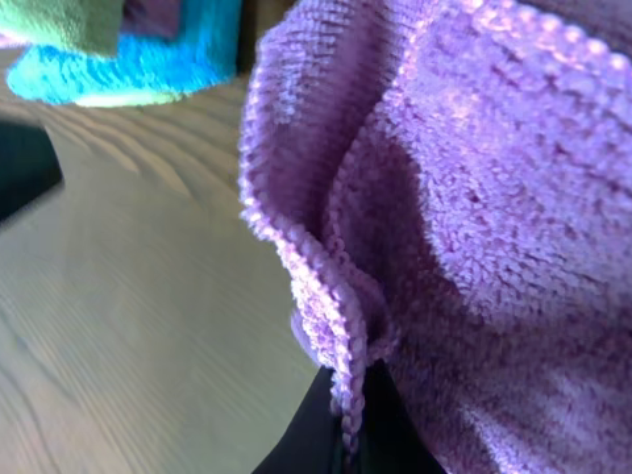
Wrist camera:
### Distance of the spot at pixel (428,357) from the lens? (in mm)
Estimated at 126 mm.

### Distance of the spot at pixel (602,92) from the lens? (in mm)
Estimated at 98 mm.

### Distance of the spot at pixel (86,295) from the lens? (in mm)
Estimated at 329 mm.

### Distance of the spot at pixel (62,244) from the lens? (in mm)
Estimated at 359 mm.

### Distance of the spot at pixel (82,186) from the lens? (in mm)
Estimated at 339 mm.

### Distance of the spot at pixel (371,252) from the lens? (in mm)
Estimated at 133 mm.

